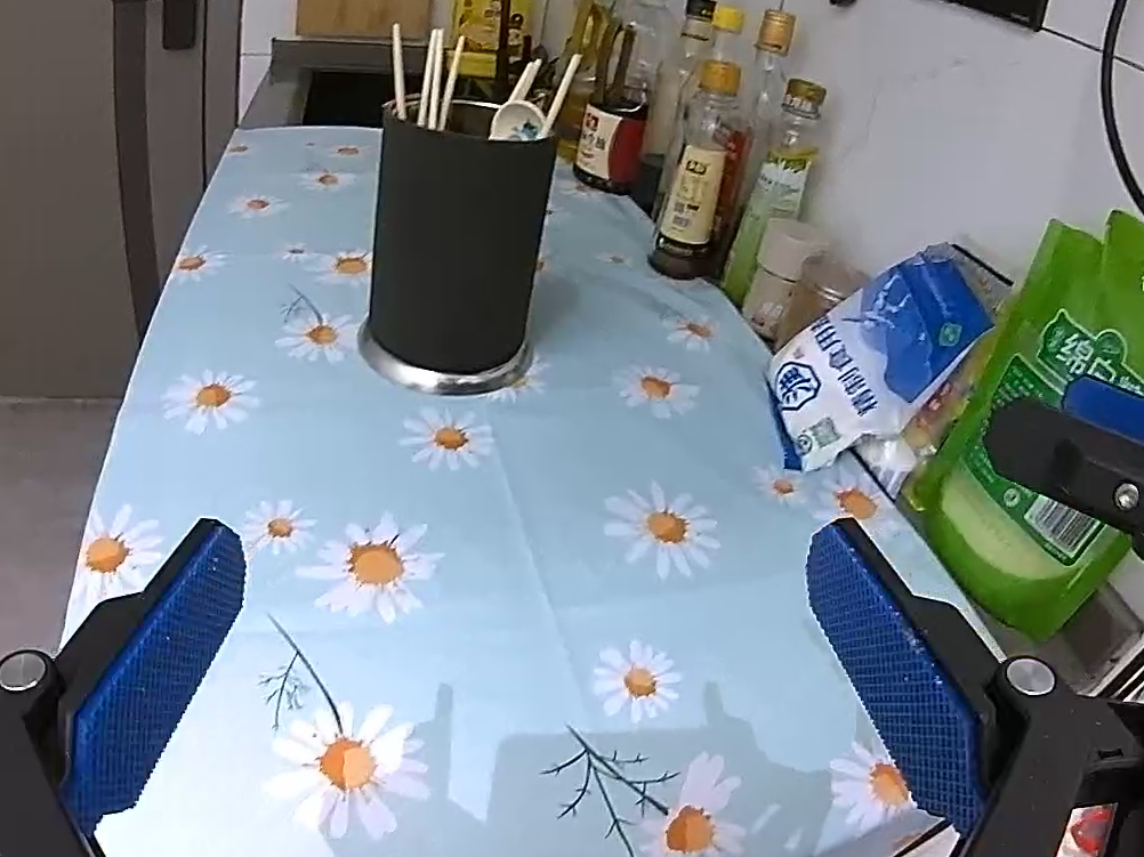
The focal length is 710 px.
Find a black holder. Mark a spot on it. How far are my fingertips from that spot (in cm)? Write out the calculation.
Where the fingertips would meet: pixel (530, 515), depth ~ 13.1 cm
Black holder: pixel (459, 252), depth ~ 40.0 cm
Forward = object depth - fingertip depth = 40.0 - 13.1 = 26.9 cm
Right of the fingertips ~ -4.1 cm
Down from the fingertips ~ -8.0 cm
Straight-line distance = sqrt(forward**2 + right**2 + down**2) = sqrt(26.9**2 + (-4.1)**2 + (-8.0)**2) = 28.4 cm
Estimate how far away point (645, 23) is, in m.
0.737
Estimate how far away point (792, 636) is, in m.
0.309
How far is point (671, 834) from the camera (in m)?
0.216
